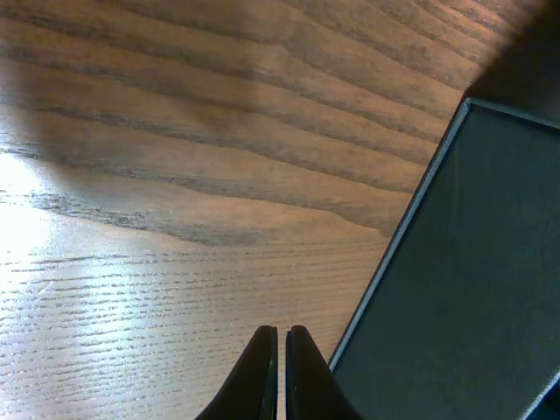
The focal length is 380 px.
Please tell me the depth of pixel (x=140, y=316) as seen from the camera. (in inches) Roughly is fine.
I'd say 5 inches.

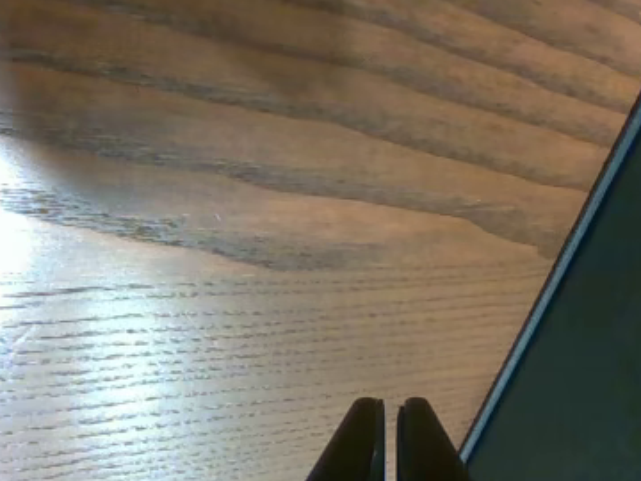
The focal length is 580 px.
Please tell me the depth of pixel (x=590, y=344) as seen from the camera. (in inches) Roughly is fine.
I'd say 6 inches.

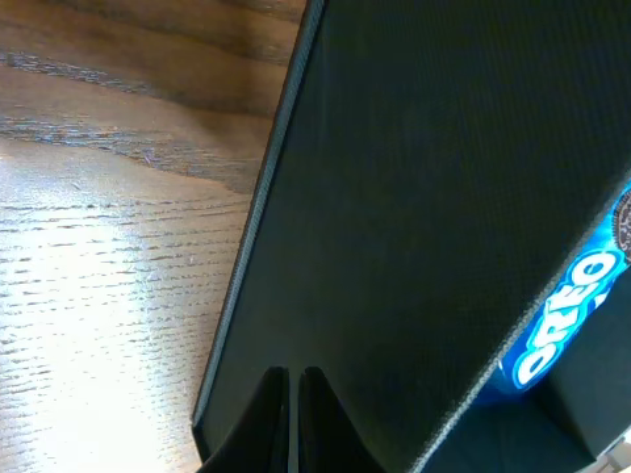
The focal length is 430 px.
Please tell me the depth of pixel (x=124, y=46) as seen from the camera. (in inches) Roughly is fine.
I'd say 4 inches.

